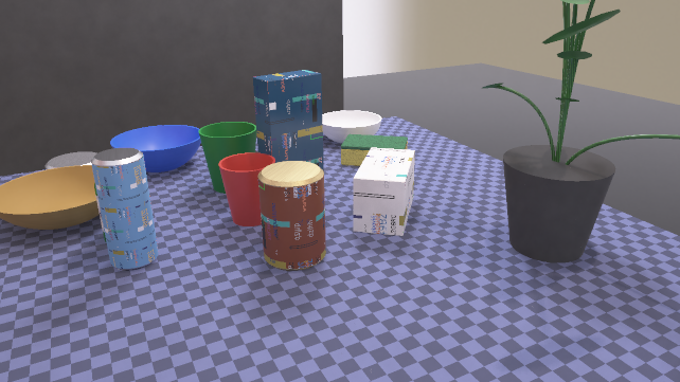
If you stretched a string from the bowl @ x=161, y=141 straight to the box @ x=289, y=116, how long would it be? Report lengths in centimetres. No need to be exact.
37 centimetres

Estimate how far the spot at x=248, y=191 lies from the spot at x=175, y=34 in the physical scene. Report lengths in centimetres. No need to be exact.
70 centimetres

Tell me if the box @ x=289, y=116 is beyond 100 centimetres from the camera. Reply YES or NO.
NO

